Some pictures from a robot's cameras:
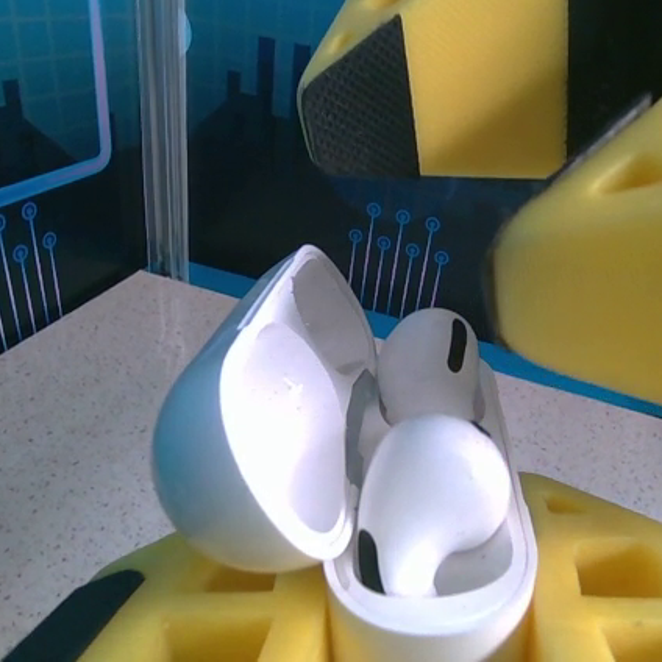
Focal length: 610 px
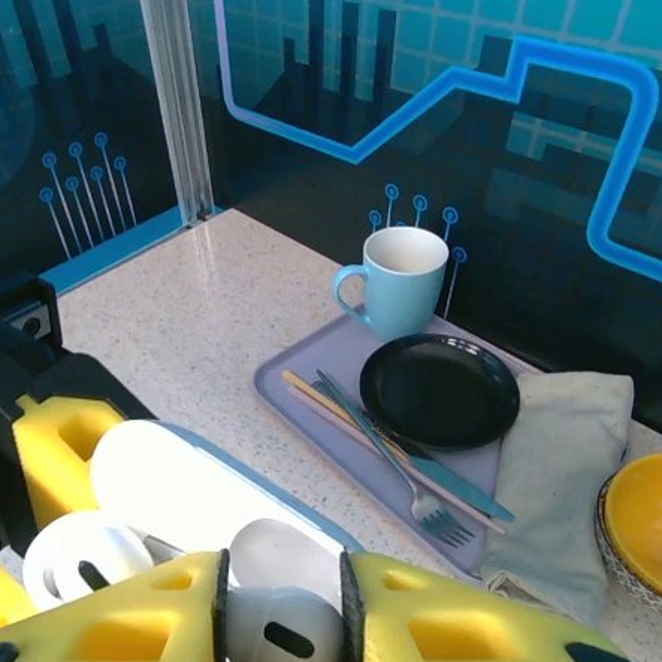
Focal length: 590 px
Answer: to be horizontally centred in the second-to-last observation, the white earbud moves left.
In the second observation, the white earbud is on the left.
